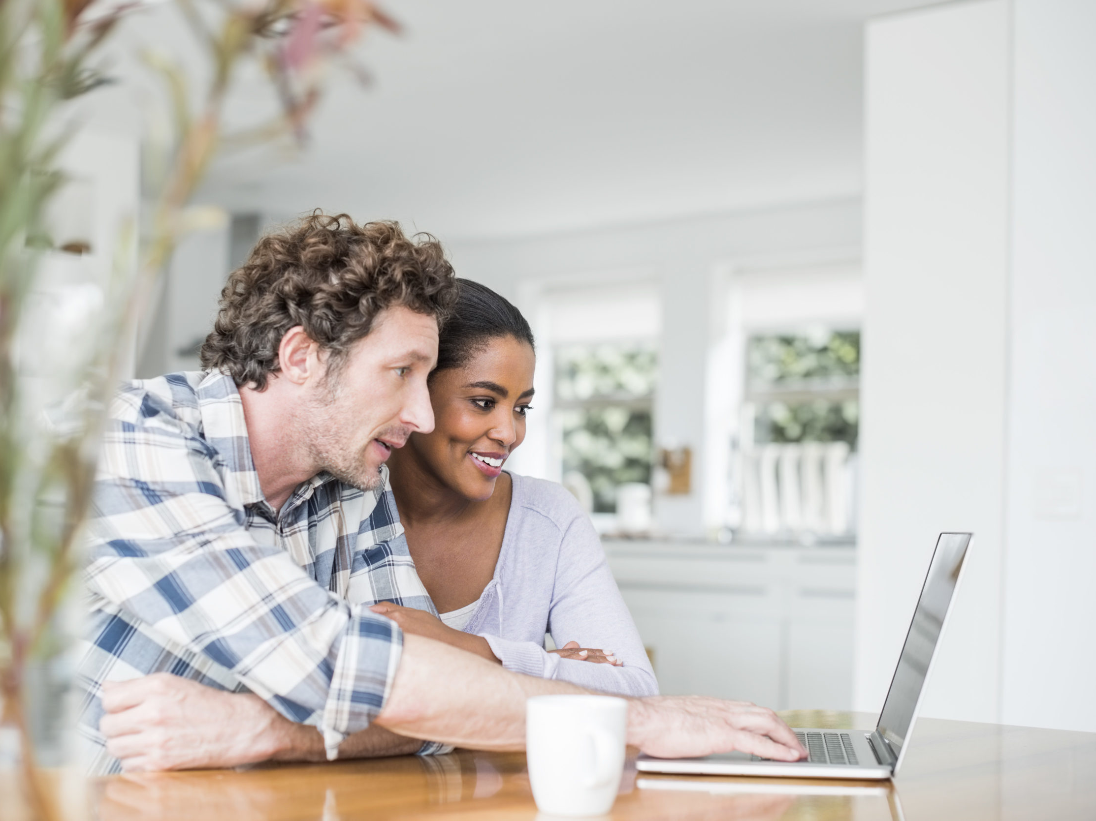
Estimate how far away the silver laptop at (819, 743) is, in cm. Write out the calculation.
Opposite edges: (643, 771), (969, 532)
Actual span ≈ 42.8 cm
Apparent span = √((969 − 643)² + (771 − 532)²) = 404 px
Focal length ≈ 1190 px
Depth = focal length × actual span / apparent span = 1190 × 42.8 / 404 = 126.1 cm
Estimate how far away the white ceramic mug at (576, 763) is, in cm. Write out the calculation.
Opposite edges: (574, 694), (574, 816)
Actual span ≈ 9.9 cm
Apparent span = 816 − 694 = 122 px
Depth = focal length × actual span / apparent span = 1190 × 9.9 / 122 = 96.6 cm
